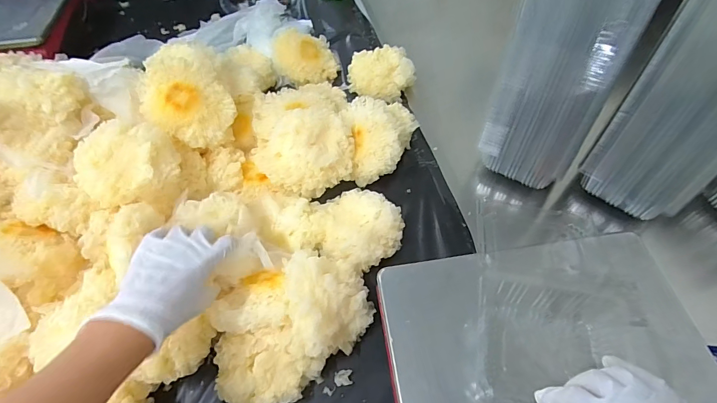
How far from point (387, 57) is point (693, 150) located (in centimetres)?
48.9

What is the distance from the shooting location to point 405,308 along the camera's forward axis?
39.0 centimetres

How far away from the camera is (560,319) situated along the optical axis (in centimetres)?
37.0

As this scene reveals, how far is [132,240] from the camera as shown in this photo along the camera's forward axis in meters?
0.40

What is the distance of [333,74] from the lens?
0.75 m

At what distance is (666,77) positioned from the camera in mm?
415

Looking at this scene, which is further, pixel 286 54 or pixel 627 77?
pixel 286 54

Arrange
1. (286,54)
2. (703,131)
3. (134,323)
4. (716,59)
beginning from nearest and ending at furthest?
(134,323)
(716,59)
(703,131)
(286,54)

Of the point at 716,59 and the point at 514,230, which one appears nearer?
the point at 716,59

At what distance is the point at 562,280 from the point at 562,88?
237 mm

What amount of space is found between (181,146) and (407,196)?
35.1 cm

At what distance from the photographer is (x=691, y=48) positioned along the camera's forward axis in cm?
38.7

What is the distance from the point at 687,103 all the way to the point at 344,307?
451 mm

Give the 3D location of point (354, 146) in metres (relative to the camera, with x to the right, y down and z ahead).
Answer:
(-0.005, -0.086, 0.586)

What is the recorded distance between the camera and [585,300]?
0.38 metres

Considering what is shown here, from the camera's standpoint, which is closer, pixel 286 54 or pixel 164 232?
pixel 164 232

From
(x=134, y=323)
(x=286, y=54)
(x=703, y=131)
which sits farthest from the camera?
(x=286, y=54)

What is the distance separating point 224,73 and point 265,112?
0.349 feet

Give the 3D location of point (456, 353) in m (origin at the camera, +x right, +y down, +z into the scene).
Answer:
(0.096, 0.149, 0.361)

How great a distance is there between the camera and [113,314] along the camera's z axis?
32.6 cm

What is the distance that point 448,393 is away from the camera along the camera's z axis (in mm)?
341

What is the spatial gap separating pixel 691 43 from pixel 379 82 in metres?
0.44

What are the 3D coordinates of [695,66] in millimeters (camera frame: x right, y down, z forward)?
(355, -142, 393)
